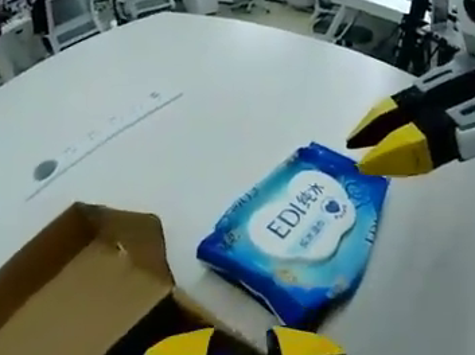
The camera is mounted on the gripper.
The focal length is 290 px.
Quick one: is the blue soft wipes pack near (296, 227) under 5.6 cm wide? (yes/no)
No.
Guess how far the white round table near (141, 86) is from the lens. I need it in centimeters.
About 45.8 cm.
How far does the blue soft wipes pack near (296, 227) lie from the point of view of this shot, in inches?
About 9.2 in.
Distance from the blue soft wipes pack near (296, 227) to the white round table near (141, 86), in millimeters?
About 395 mm.
